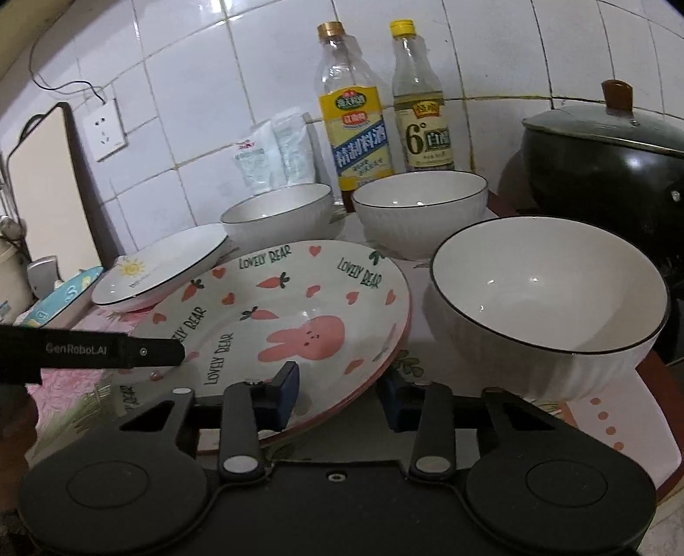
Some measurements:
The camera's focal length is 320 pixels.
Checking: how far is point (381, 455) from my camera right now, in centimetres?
I'd say 12.8 centimetres.

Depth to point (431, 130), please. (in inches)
14.5 inches, roughly.

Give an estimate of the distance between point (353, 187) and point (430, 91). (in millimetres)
Best guess: 164 millimetres.

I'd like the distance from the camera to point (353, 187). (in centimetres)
Around 41.2 centimetres.

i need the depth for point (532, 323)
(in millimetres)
Around 162 millimetres.

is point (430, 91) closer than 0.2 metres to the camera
No

